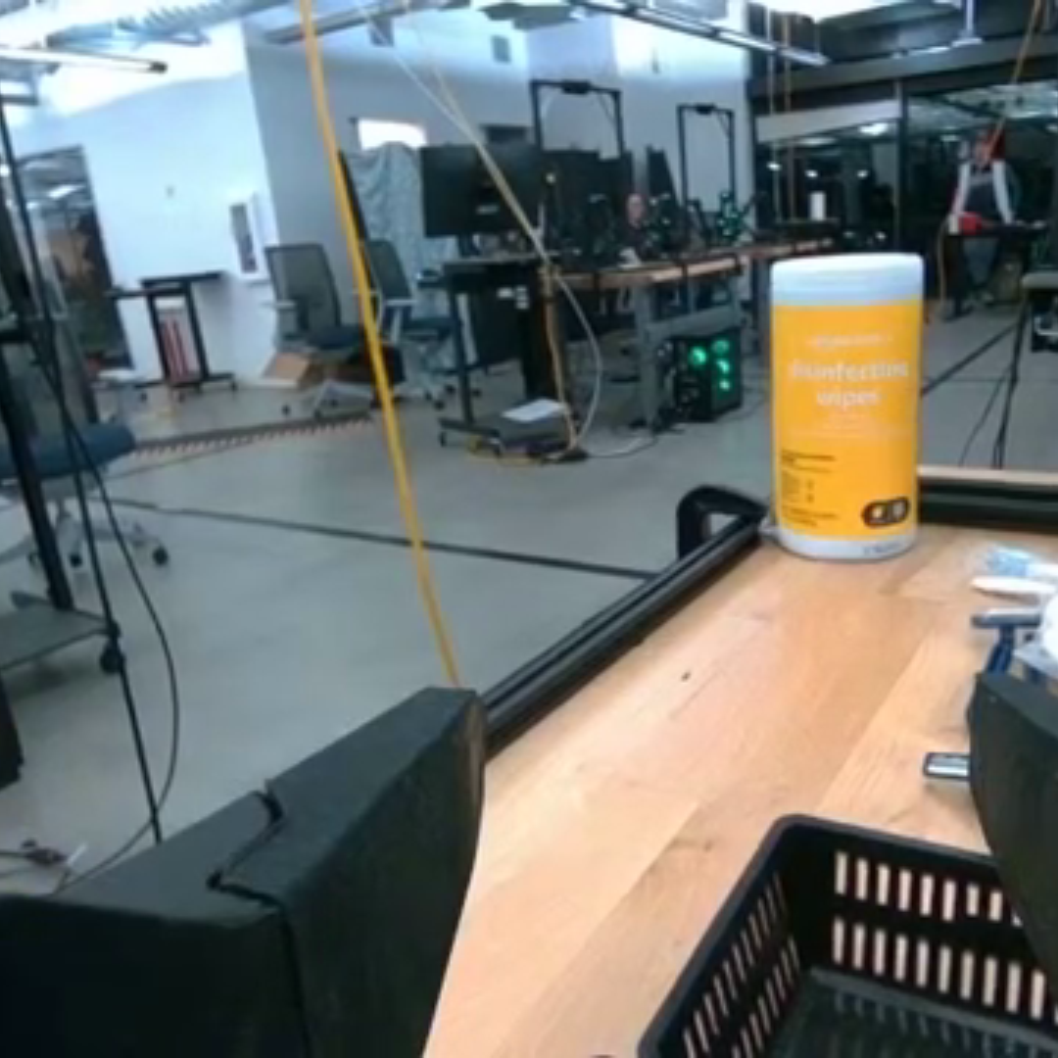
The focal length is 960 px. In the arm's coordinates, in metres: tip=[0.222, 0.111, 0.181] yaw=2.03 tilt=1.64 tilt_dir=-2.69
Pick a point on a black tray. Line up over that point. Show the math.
Black tray: pixel (859, 959)
Spot straight below the gripper: below the picture
Offset right in the picture ≈ 0.047 m
Offset up in the picture ≈ 0.161 m
Picture right, in the arm's axes = (cos(yaw), sin(yaw)) = (cos(2.03), sin(2.03)) = (-0.443, 0.896)
Picture up, in the arm's axes = (-sin(yaw), cos(yaw)) = (-0.896, -0.443)
Move = offset right × picture right + offset up × picture up = 0.047 × (-0.443, 0.896) + 0.161 × (-0.896, -0.443) = (-0.165, -0.029) m
New position = tip + move = (0.222, 0.111) + (-0.165, -0.029) = (0.057, 0.082) m
Distance to move = √((-0.165)² + (-0.029)²) = 0.168 m
Lined up already (within 0.02 m)? 0.168 ≥ 0.02, so no
